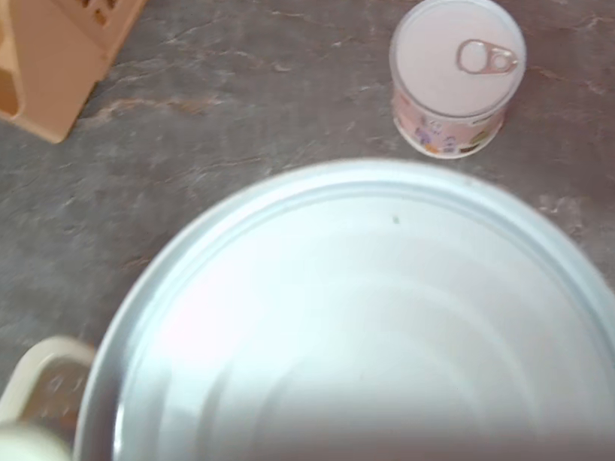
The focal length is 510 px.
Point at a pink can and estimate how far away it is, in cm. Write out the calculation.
Location: (459, 48)
Edge pixels: (390, 48), (510, 98)
Span in the image = √((510 - 390)² + (98 - 48)²) = 130 px
Actual span ≈ 7.2 cm
Depth = focal length × actual span / span in the image = 510 × 7.2 / 130 = 28.2 cm
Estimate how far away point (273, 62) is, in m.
0.362
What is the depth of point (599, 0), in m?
0.358
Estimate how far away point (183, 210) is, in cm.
33.4
